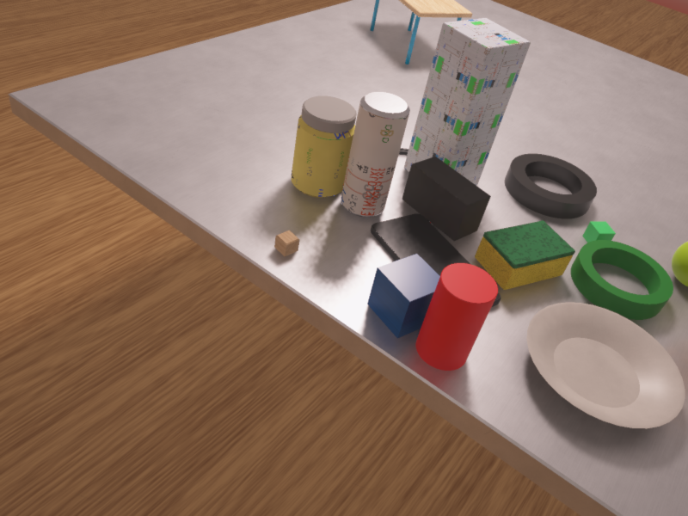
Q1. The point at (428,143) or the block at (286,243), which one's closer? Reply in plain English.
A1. The block at (286,243) is closer.

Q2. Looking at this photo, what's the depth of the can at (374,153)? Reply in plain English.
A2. The can at (374,153) sits about 25.0 inches away.

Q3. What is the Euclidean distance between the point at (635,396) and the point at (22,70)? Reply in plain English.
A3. That's roughly 88.3 inches.

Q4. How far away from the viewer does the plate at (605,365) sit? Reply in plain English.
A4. 22.6 inches from the camera.

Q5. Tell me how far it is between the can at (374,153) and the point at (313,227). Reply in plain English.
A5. The distance is about 4.2 inches.

